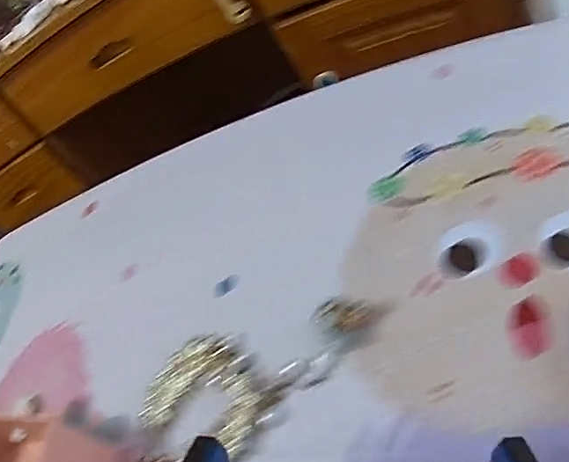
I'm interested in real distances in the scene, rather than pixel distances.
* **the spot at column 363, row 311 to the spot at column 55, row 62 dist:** 31.2 inches
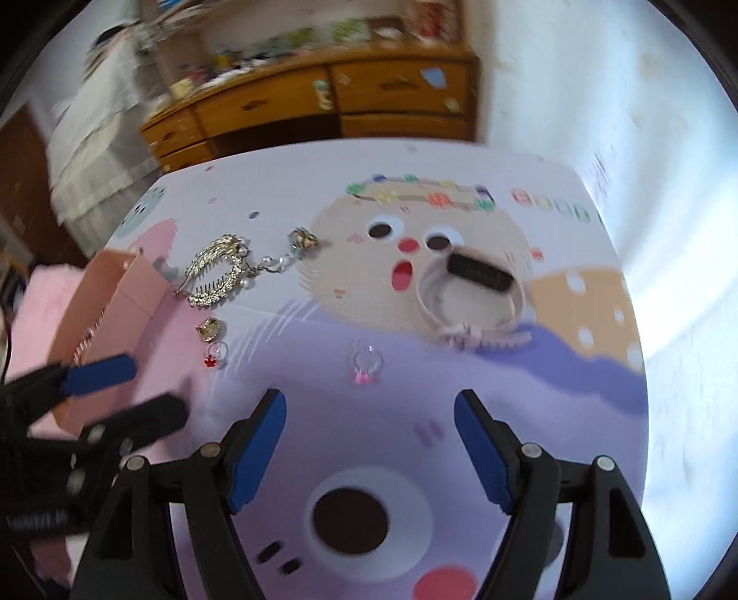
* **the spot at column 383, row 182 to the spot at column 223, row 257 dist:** 6.2 inches
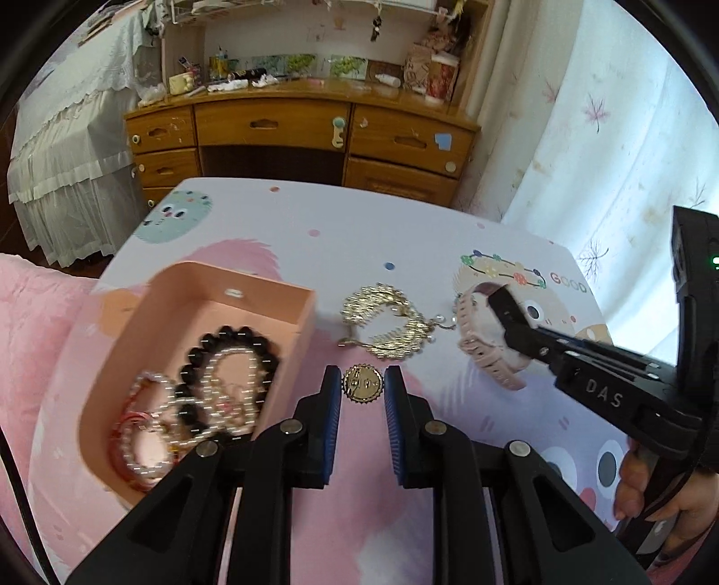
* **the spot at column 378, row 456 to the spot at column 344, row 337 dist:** 3.8 inches
